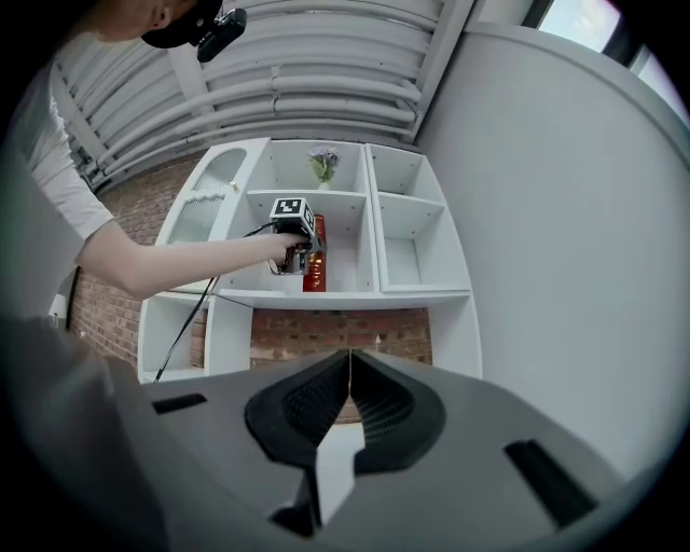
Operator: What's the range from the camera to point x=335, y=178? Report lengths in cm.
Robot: Its depth is about 73.4 centimetres.
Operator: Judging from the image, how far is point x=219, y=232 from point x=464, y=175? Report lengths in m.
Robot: ~1.208 metres
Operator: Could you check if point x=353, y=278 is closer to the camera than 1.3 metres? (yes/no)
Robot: Yes.
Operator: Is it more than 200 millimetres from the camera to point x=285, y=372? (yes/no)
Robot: No.
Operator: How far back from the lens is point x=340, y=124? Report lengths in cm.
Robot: 96.8 centimetres from the camera.
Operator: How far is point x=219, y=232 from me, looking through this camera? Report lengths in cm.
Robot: Depth: 36.5 centimetres.
